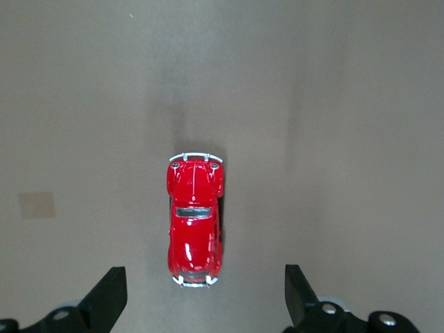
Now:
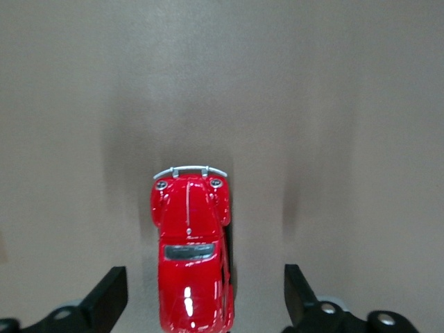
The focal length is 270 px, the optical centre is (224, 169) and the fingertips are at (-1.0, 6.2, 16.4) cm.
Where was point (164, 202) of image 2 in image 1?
[177, 177]
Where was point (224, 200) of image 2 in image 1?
[219, 179]
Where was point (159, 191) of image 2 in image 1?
[173, 170]
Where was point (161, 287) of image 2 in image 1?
[172, 236]
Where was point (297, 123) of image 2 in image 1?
[284, 122]
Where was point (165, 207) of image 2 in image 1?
[177, 181]
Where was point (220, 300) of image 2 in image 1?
[213, 249]
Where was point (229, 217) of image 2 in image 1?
[222, 192]
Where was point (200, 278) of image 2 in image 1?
[199, 231]
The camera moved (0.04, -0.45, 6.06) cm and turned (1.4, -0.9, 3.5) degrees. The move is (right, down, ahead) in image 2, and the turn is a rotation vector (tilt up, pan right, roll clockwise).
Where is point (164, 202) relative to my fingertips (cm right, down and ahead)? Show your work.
Same point in image 1: (177, 177)
Lens distortion: small
Corrected for the turn = (177, 177) rotated by (-1.4, 0.9, -3.5) degrees = (182, 186)
Shift in x = 182 − 164 = 18 px
Pixels from centre = 182 − 224 = -42 px
Depth = (focal length × move right − pixels from centre × move ahead) / shift = (270 × 0.04 − (-42) × 6.06) / 18 = (10.8 − (-254.52)) / 18 = 265.32 / 18 = 14.7 cm
Right of the camera = (x − centre x) × depth / focal length = (164 − 224) × 14.7 / 270 = -3.3 cm
Down from the camera = (y − centre y) × depth / focal length = (202 − 169) × 14.7 / 270 = 1.8 cm
From the fingertips = (right, down, depth) − fingertips = (-3.3, 1.8, 14.7) − (-1.0, 6.2, 16.4) = (-2.3, -4.4, -1.7) cm
Would the fingertips close on that exact spot? no
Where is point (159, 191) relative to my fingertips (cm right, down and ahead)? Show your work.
Same point in image 1: (173, 170)
Lens distortion: small
Corrected for the turn = (173, 170) rotated by (-1.4, 0.9, -3.5) degrees = (178, 180)
Shift in x = 178 − 159 = 19 px
Pixels from centre = 178 − 224 = -46 px
Depth = (focal length × move right − pixels from centre × move ahead) / shift = (270 × 0.04 − (-46) × 6.06) / 19 = (10.8 − (-278.76)) / 19 = 289.56 / 19 = 15.2 cm
Right of the camera = (x − centre x) × depth / focal length = (159 − 224) × 15.2 / 270 = -3.7 cm
Down from the camera = (y − centre y) × depth / focal length = (191 − 169) × 15.2 / 270 = 1.2 cm
From the fingertips = (right, down, depth) − fingertips = (-3.7, 1.2, 15.2) − (-1.0, 6.2, 16.4) = (-2.7, -5.0, -1.2) cm
Would the fingertips close on that exact spot? no
